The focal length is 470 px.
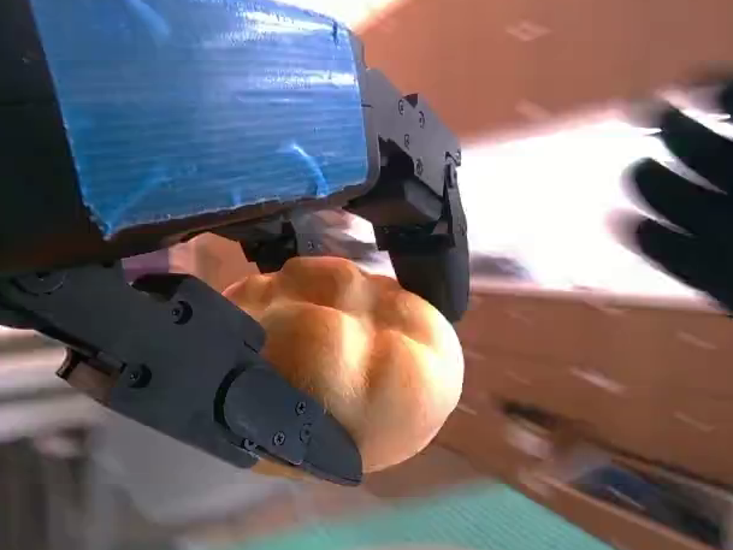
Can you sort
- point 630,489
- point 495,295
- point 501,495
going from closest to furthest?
point 501,495, point 630,489, point 495,295

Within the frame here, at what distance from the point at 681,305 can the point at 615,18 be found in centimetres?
122.2

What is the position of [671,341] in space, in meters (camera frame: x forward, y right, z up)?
(1.721, 1.109, -0.241)

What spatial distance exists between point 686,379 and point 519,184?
47.42 inches

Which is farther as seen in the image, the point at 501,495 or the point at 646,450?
the point at 646,450

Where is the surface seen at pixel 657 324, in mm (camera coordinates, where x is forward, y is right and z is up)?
(1753, 1080, -183)

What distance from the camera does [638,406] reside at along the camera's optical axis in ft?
5.953

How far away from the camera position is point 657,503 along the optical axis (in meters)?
1.563

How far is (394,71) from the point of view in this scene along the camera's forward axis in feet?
9.798

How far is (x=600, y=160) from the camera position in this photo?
7.018 ft

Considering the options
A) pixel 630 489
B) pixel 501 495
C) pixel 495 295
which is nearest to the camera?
pixel 501 495

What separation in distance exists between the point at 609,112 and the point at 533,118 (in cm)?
37.2

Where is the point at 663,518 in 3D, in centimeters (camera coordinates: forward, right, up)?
(147.7, 93.1, -76.2)

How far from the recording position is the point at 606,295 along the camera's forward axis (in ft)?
6.257

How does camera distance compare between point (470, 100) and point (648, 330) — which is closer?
point (648, 330)

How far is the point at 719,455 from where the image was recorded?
1631 millimetres

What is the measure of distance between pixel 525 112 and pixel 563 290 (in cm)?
95.1

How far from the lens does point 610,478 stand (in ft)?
5.683

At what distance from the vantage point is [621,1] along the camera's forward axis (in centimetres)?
195.0

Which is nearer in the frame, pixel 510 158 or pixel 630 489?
pixel 630 489

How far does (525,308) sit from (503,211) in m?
0.638

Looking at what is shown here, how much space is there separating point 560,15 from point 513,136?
22.54 inches

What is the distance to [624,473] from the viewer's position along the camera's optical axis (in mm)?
1772
